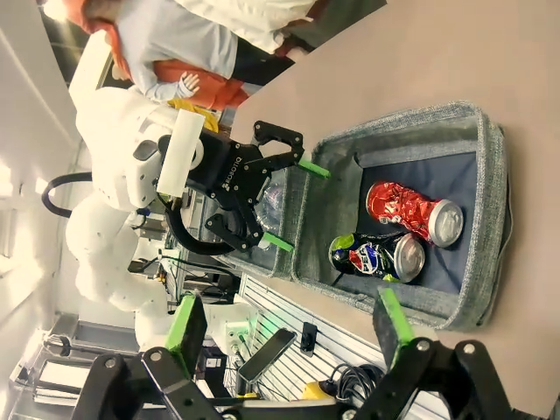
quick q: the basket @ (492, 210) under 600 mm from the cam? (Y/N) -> Y
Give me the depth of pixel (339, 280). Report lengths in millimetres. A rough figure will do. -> 480
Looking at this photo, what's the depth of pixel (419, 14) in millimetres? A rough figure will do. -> 418
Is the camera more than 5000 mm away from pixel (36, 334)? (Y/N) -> N
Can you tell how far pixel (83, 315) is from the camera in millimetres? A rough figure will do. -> 4535
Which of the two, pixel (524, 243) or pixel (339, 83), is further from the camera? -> pixel (339, 83)
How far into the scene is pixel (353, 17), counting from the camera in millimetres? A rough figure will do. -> 620
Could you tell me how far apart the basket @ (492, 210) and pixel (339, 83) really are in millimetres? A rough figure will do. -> 455
